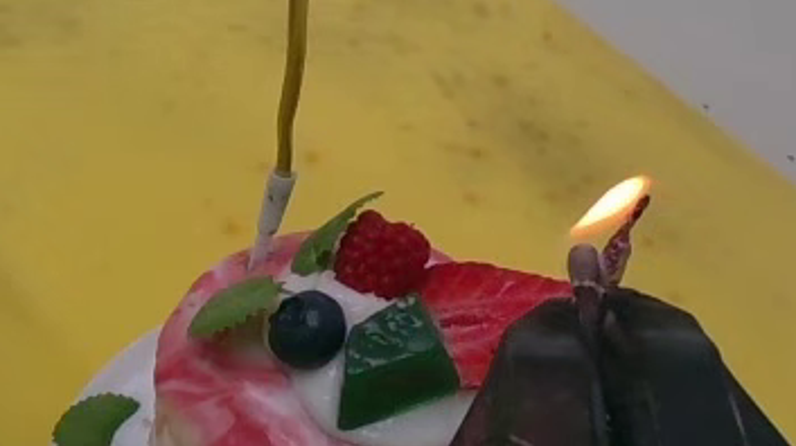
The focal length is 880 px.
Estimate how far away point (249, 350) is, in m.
0.169
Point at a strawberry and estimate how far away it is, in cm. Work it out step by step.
Pixel: (384, 255)
Opposite edges: (342, 241), (422, 273)
Span in pixels = sqrt((422 - 342)^2 + (273 - 241)^2) = 86 px
Physical span ≈ 1.7 cm
Distance = focal length * physical span / span in pixels = 880 * 1.7 / 86 = 17.4 cm
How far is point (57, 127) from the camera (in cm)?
28.8
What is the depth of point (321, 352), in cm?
16.4
